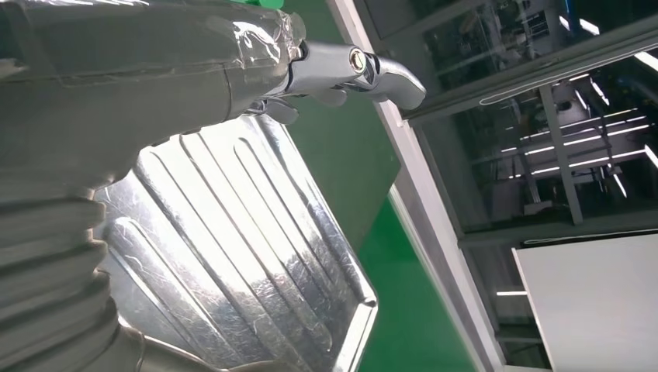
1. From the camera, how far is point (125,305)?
8 inches
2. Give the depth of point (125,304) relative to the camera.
8 inches
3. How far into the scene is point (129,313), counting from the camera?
8 inches
